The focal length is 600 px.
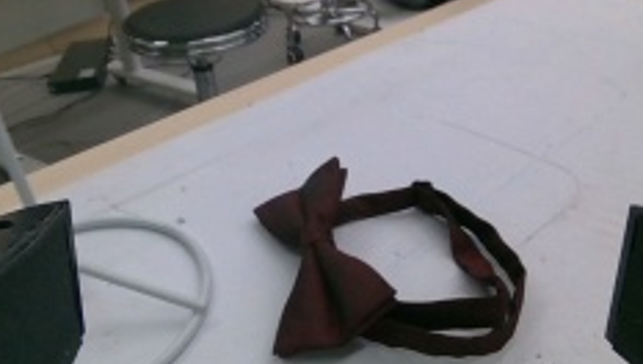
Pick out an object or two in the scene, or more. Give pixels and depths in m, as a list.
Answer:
- strap [473, 282]: 0.292 m
- knot [324, 260]: 0.271 m

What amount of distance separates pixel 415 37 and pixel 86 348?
413 mm

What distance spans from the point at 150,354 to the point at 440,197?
0.558 feet

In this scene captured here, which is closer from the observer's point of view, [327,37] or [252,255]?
[252,255]

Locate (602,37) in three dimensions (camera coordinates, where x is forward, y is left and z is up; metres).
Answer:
(0.534, -0.242, 0.125)

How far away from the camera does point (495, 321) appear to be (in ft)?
0.815

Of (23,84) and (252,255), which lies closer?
(252,255)

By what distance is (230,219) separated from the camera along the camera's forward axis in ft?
1.139

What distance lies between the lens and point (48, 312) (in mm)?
80

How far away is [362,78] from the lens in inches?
19.58

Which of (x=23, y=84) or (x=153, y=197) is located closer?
(x=153, y=197)

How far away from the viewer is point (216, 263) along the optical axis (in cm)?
31.6

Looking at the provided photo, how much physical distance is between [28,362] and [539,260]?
272 mm

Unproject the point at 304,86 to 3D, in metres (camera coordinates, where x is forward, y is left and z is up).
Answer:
(0.492, 0.014, 0.077)

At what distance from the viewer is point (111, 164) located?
0.450 m

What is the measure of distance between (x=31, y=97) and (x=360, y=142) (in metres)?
2.090

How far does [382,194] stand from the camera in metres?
0.336

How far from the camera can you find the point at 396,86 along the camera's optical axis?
0.480 metres
